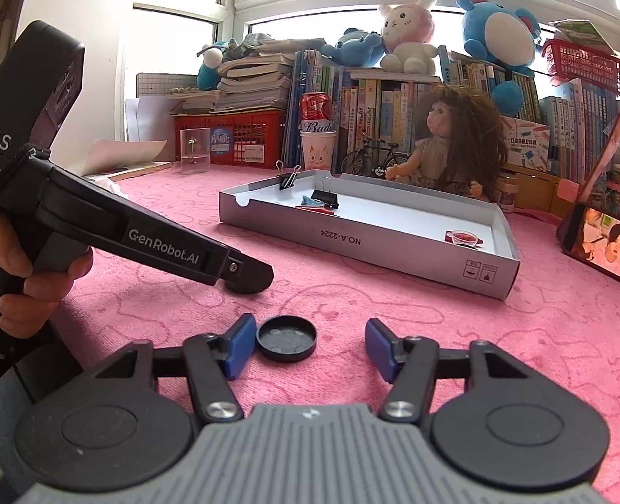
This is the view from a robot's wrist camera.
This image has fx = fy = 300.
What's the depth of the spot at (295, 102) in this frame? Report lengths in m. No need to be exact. 0.67 meters
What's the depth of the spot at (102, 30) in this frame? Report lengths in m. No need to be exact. 0.50 meters
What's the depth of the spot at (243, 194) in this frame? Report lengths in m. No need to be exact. 0.36 meters
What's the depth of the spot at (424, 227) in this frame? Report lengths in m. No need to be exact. 0.37 meters
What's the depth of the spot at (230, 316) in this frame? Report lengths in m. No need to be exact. 0.19 meters
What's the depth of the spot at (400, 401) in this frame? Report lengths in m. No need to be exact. 0.06 meters
